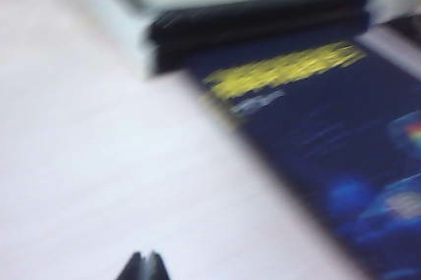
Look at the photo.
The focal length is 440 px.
Seen from the wrist camera, the book at (378, 148) is offset from the fingertips by 0.140 metres right.
The distance from the camera to the book at (378, 148) is 0.313 metres.
